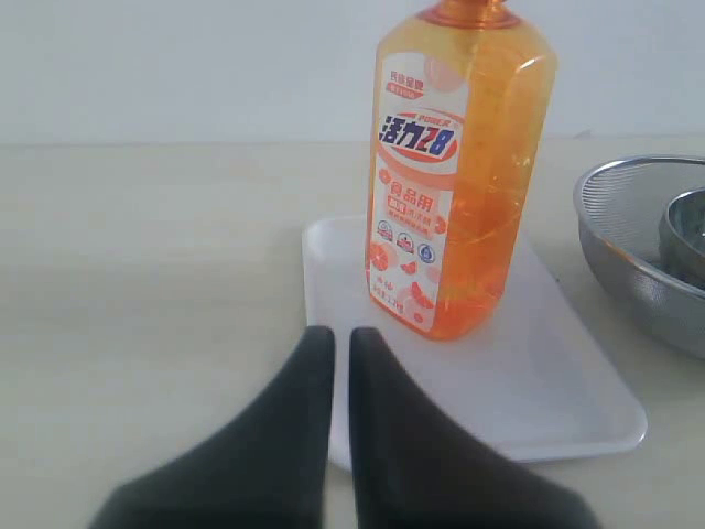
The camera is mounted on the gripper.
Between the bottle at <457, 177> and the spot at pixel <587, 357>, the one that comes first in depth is the bottle at <457, 177>.
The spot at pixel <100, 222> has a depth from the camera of 0.514 meters.
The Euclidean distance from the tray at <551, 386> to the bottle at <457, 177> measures 0.152 meters.
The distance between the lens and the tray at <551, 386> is 0.350 meters.
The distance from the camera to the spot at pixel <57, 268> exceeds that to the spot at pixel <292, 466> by 0.390 meters.
